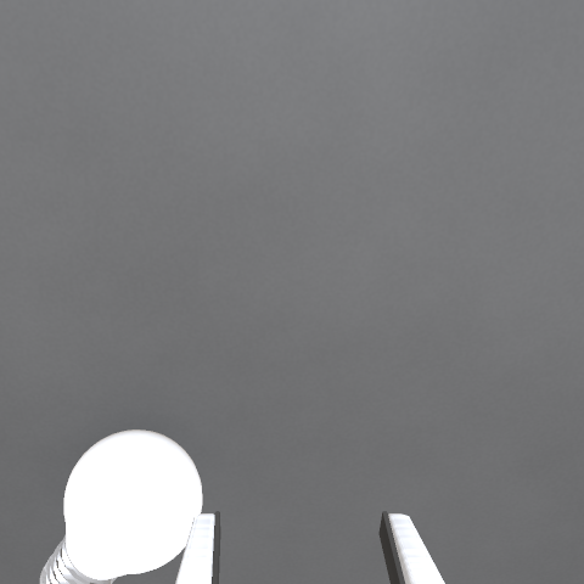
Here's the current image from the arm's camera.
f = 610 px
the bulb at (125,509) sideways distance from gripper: 3 centimeters left.
